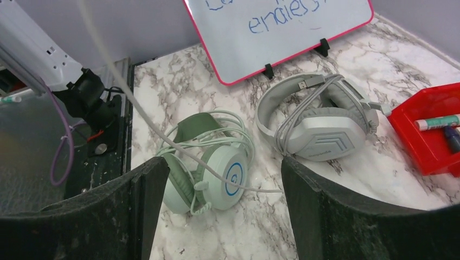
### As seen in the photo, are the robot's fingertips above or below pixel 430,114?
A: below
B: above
A

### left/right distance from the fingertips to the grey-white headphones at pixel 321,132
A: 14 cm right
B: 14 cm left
A

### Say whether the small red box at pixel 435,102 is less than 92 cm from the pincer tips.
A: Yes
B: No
A

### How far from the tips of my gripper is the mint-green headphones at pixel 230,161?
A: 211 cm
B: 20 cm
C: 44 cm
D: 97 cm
B

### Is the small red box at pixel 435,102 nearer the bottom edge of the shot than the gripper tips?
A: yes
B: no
B

